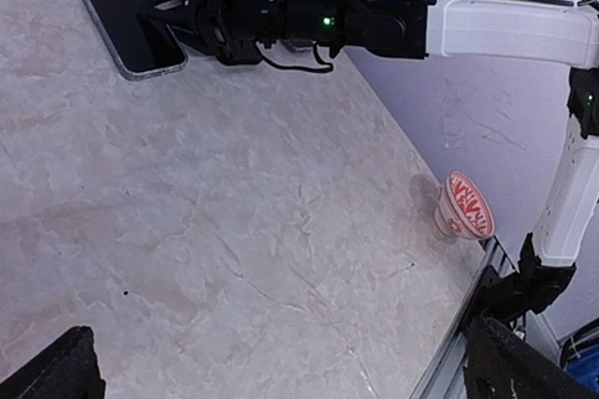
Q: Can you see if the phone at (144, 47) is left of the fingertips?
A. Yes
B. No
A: A. Yes
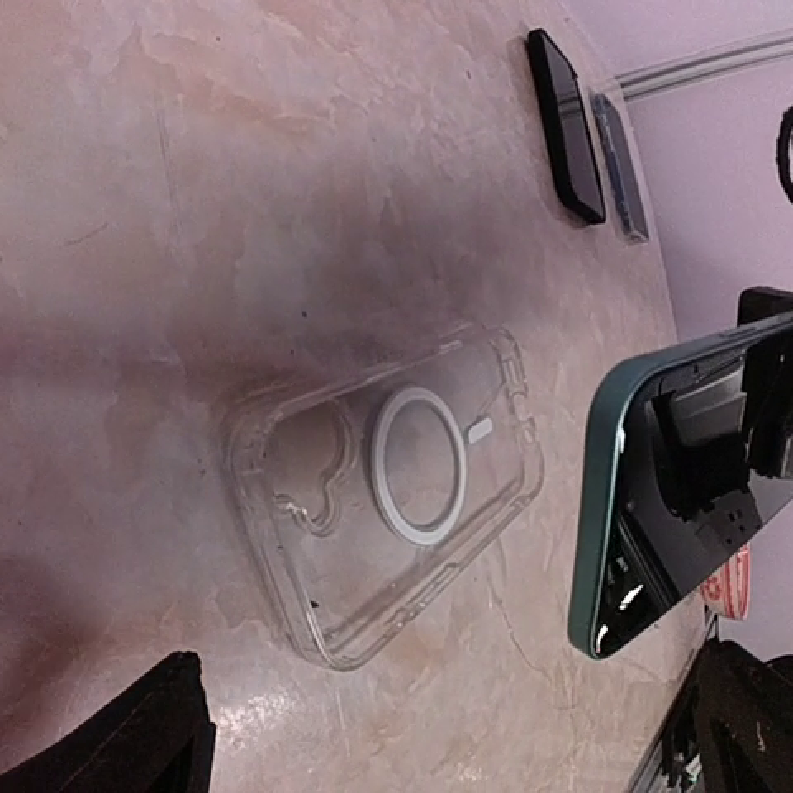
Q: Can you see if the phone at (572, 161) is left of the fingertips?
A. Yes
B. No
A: B. No
